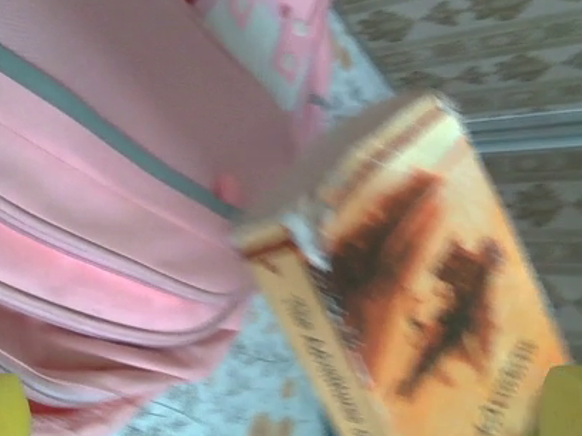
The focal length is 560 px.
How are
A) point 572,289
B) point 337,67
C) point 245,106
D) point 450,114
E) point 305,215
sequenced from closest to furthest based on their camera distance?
point 305,215 → point 450,114 → point 245,106 → point 337,67 → point 572,289

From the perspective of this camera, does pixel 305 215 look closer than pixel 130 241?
Yes

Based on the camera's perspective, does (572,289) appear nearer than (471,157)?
No

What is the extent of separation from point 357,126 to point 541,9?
54.2 cm

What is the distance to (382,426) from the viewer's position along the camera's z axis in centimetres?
16.0

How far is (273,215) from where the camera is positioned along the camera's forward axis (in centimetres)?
14.6

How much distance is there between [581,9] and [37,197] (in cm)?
61.1

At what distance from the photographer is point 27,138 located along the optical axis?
0.752ft

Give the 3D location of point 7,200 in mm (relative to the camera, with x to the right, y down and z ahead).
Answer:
(-119, -7, 227)

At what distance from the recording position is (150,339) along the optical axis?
29.8cm

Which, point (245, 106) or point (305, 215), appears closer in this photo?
point (305, 215)

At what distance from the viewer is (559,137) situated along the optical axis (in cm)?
82.0

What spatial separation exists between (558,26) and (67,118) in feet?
1.958

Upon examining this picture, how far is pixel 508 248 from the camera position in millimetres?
225

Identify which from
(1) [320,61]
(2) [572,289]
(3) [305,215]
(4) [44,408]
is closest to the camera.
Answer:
(3) [305,215]

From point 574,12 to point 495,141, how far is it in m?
0.277

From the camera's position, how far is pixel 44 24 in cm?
23.7

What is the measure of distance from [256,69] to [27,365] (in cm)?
23.5

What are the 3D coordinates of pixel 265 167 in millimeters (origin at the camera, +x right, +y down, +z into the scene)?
(-17, -34, 369)

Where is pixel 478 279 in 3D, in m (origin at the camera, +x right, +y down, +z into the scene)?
(0.069, 0.023, 0.207)

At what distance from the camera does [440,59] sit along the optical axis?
0.732 meters

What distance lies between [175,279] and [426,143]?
0.528 ft

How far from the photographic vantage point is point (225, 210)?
325 millimetres
